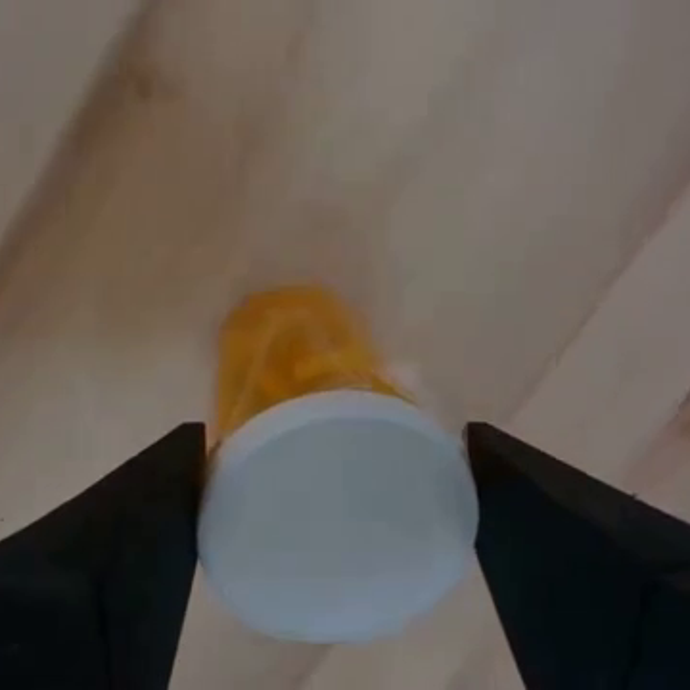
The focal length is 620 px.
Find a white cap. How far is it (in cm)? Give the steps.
Pixel: (338, 518)
Edge pixels: (200, 516), (476, 516)
Span in pixels = 476 - 200 = 276 px
Real span ≈ 4.3 cm
Depth = focal length × real span / span in pixels = 620 × 4.3 / 276 = 9.7 cm
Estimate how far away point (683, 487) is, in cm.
20.2
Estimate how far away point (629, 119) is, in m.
0.158
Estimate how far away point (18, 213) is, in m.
0.140
